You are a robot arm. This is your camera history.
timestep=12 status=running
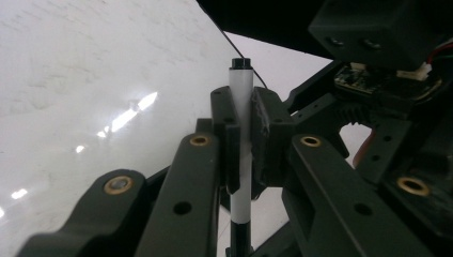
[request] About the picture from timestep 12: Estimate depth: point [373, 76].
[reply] 123 mm.
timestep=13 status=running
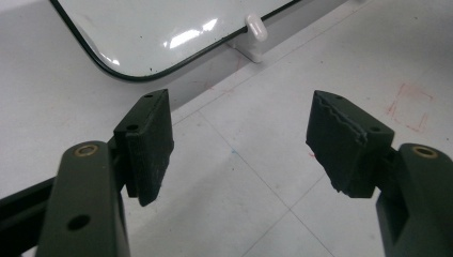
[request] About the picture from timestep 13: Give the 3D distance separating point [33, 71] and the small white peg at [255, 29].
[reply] 185 mm.
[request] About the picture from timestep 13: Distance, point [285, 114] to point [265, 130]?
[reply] 22 mm.
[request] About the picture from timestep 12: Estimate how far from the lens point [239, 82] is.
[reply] 109 mm.
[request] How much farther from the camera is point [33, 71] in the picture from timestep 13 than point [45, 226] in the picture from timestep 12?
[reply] 47 mm.
